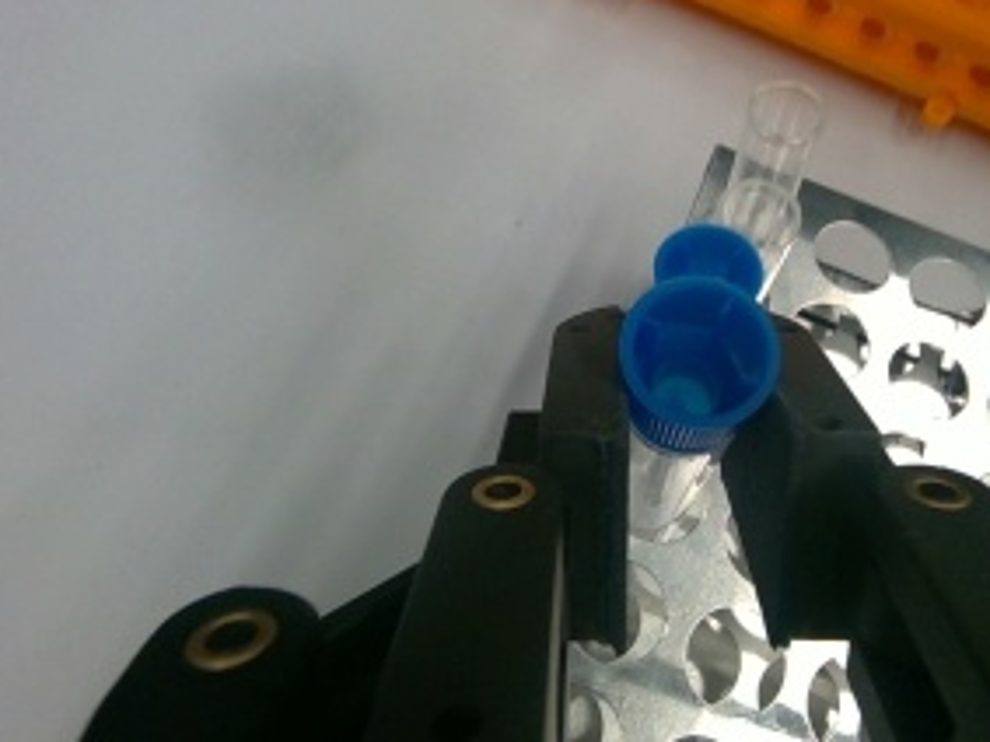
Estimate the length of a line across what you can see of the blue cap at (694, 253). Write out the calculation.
Actual size: about 1.2 cm
Opposite edges: (660, 250), (757, 261)
Size in the image = sqrt((757 - 660)^2 + (261 - 250)^2) = 98 px
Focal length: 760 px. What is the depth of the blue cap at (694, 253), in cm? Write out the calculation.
Depth = focal length * actual size / size in the image = 760 * 1.2 / 98 = 9.3 cm
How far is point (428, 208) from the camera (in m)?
0.254
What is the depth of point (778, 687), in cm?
13.8
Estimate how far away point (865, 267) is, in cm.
17.7
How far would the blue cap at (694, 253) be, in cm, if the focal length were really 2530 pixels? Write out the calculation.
Depth = focal length * actual size / size in the image = 2530 * 1.2 / 98 = 31.0 cm
